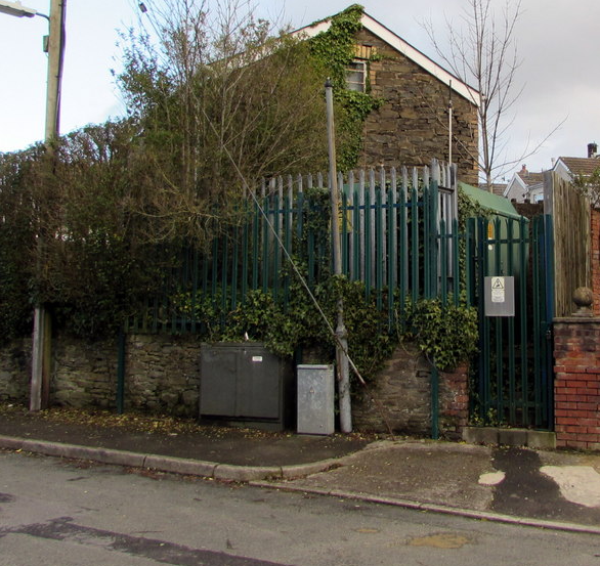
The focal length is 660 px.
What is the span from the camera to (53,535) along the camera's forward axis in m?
5.11

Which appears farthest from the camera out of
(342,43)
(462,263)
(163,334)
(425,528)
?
(342,43)

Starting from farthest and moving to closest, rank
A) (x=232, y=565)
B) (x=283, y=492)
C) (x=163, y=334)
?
(x=163, y=334) > (x=283, y=492) > (x=232, y=565)

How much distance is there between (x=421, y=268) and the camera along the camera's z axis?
8.71 m

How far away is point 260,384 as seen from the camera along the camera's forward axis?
894cm

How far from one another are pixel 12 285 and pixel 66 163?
2.54m

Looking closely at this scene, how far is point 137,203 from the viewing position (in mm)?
9455

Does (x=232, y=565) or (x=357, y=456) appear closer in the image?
(x=232, y=565)

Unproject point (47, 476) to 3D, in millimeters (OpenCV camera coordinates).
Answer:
(-2760, 2116, 7221)

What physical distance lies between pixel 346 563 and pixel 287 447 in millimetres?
3455

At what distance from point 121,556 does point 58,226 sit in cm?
655

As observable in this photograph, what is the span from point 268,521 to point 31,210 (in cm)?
723

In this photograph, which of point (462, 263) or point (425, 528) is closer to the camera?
point (425, 528)

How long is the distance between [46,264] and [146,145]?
2488 mm

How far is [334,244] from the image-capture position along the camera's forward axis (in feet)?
28.7

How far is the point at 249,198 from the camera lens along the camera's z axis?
9689mm

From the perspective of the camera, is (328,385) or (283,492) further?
(328,385)

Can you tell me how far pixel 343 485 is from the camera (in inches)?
261

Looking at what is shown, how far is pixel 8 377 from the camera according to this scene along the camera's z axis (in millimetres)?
11718

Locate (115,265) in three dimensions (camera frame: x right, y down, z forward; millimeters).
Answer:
(-2781, -262, 9943)

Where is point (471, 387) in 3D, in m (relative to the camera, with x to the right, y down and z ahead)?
(2.19, 1.33, 8.47)

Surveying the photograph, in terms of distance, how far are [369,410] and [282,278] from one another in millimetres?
2199

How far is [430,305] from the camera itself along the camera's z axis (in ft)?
27.3
